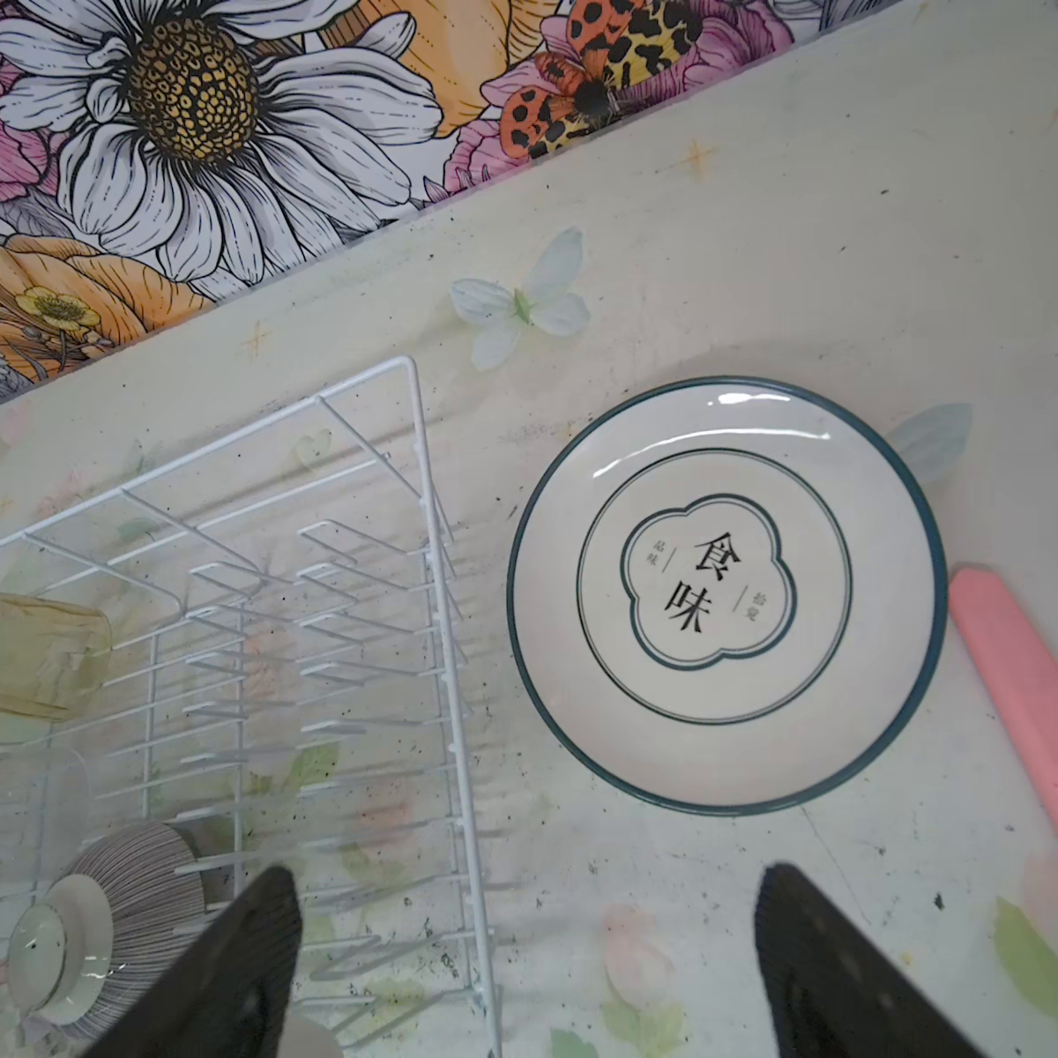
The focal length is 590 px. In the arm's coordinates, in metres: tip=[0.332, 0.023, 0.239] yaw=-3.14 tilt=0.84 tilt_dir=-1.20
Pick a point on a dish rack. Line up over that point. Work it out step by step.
Dish rack: at (271, 729)
Where the gripper would land: (681, 806)
Gap right in the image ≈ -0.278 m
Gap up in the image ≈ 0.037 m
Image right, in the arm's axes = (cos(yaw), sin(yaw)) = (cos(-3.14), sin(-3.14)) = (-1.000, -0.002)
Image up, in the arm's axes = (-sin(yaw), cos(yaw)) = (0.002, -1.000)
Move = gap right * image right + gap up * image up = -0.278 * (-1.000, -0.002) + 0.037 * (0.002, -1.000) = (0.278, -0.036) m
Goal = tip + move = (0.332, 0.023) + (0.278, -0.036) = (0.610, -0.013) m
Length of the move = sqrt(0.278^2 + (-0.036)^2) = 0.280 m
Lined up before the move (within 0.02 m)? 0.280 >= 0.02, so no
